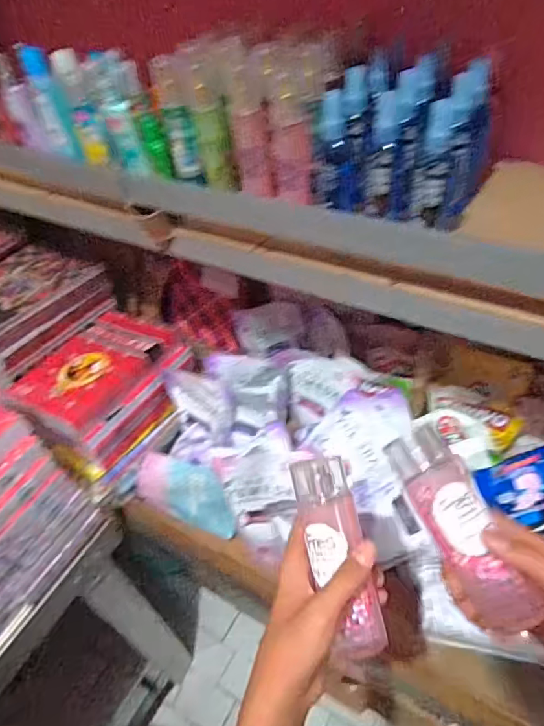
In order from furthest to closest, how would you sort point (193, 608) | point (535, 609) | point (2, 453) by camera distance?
point (193, 608) > point (2, 453) > point (535, 609)

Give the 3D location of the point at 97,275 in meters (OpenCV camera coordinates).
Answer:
(-0.327, -0.163, 0.897)

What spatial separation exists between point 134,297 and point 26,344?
0.262 meters

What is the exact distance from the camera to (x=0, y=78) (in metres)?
0.716

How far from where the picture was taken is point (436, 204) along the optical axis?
0.498 meters

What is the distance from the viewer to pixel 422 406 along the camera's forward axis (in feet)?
2.401

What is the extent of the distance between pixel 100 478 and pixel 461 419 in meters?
0.566

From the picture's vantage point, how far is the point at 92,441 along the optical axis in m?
0.744

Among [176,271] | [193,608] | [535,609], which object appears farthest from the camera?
[193,608]

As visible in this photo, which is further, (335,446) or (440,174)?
(335,446)

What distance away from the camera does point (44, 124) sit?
720mm

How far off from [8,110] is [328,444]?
2.381 feet

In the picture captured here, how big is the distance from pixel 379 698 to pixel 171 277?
871 mm

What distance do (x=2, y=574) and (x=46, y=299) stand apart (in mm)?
430

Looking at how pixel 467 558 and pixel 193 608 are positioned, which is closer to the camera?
pixel 467 558

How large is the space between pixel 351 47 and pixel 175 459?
614 millimetres

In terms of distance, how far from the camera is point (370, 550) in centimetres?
35.2

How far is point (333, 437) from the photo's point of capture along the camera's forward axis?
76.6cm

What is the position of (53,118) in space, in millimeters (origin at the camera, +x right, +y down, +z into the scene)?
(-323, -360, 708)

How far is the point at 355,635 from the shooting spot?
0.352m

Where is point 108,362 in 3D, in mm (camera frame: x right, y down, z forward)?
(-276, -2, 809)

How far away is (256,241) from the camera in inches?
21.87

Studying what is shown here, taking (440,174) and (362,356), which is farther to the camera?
(362,356)
